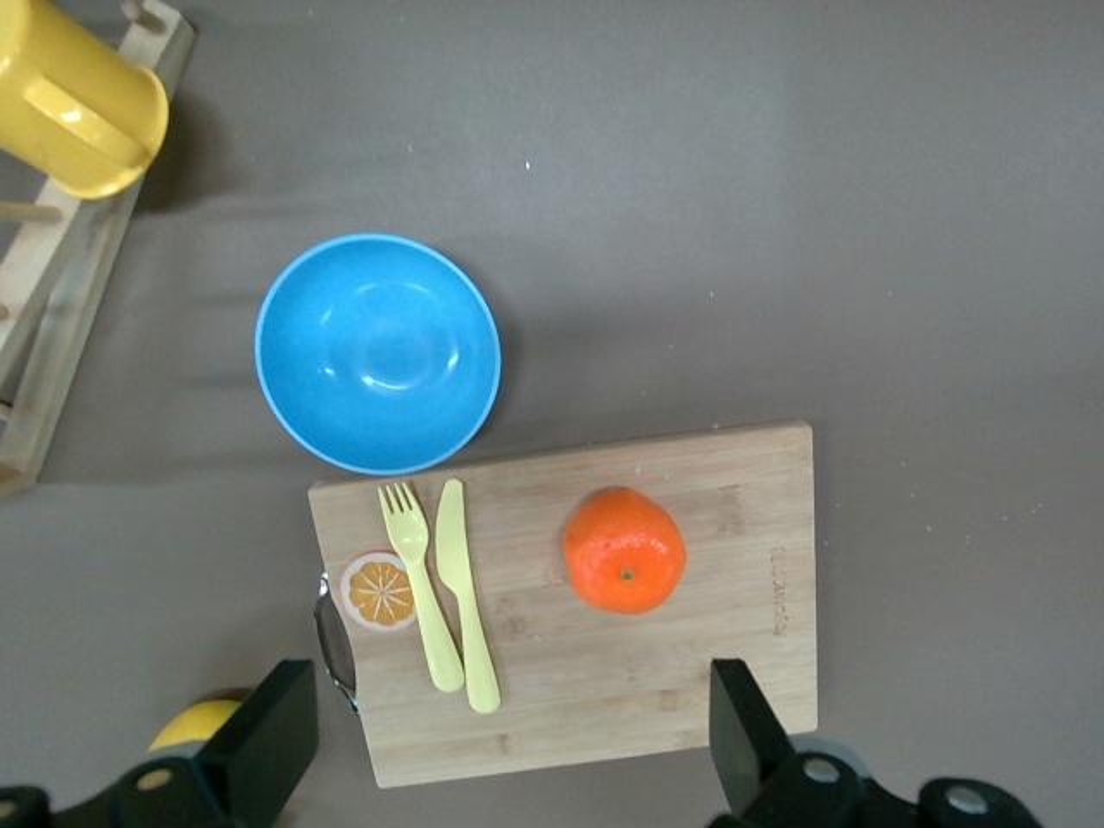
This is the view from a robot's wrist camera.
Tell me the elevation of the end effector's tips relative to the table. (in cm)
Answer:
~27.9 cm
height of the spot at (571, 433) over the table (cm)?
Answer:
~0.0 cm
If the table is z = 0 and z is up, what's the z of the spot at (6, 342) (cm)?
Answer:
~6.6 cm
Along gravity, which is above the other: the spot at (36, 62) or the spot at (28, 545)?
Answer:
the spot at (36, 62)
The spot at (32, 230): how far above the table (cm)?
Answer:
~5.2 cm
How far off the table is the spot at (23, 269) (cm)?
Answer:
~5.7 cm
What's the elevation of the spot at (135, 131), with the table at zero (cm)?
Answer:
~7.8 cm
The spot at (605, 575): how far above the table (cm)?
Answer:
~6.9 cm
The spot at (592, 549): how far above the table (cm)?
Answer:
~6.6 cm
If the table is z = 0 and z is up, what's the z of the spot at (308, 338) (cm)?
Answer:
~3.2 cm
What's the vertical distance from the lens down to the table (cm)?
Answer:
~42.2 cm
